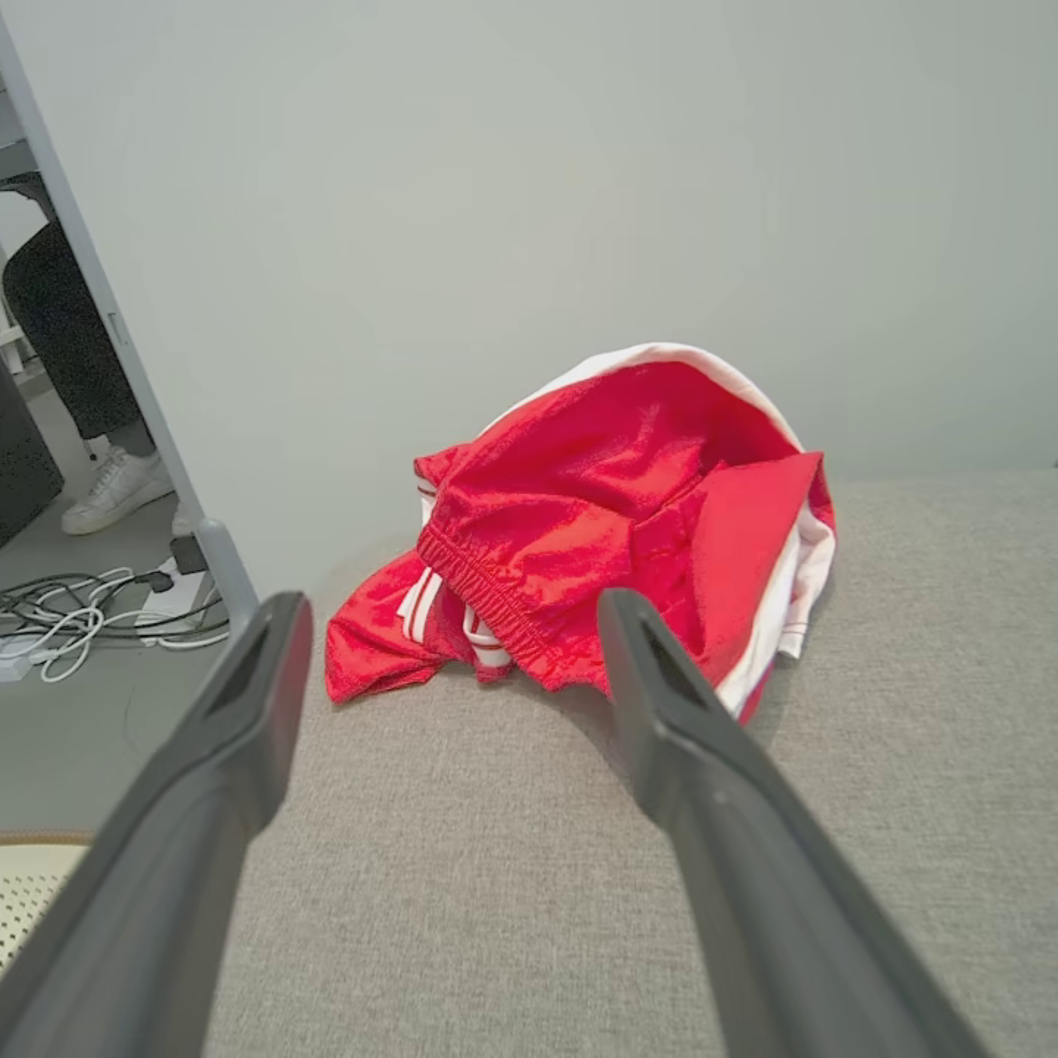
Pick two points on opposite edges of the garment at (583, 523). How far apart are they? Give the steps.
Actual size ≈ 14.6 cm
Endpoints: (577, 685), (591, 358)
Apparent size = √((591 - 577)² + (685 - 358)²) = 327 px
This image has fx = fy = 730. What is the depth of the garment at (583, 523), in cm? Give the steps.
Depth = focal length · actual size / apparent size = 730 · 14.6 / 327 = 32.6 cm
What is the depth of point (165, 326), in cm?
78.0
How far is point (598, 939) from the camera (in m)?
0.228
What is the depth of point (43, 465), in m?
1.763
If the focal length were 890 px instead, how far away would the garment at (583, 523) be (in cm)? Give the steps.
Depth = focal length · actual size / apparent size = 890 · 14.6 / 327 = 39.7 cm
